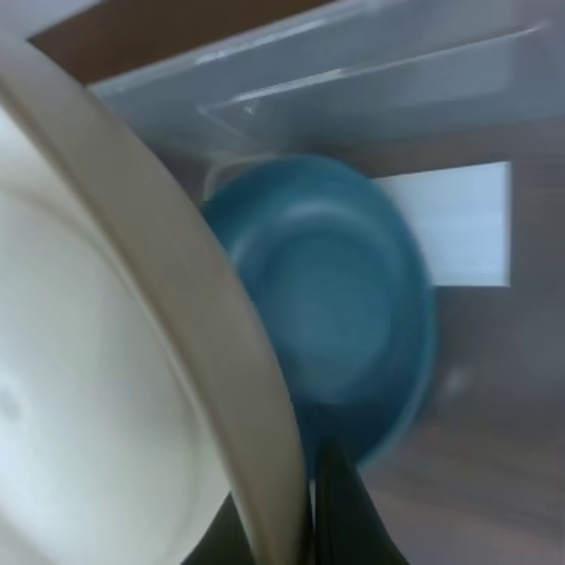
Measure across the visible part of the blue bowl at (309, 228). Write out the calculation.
True size ~ 18.4 cm
Edge pixels: (281, 158), (395, 439)
Size in pixels = sqrt((395 - 281)**2 + (439 - 158)**2) = 303 px
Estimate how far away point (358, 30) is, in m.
0.212
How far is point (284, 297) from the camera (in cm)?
36.5
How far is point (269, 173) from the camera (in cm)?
33.1
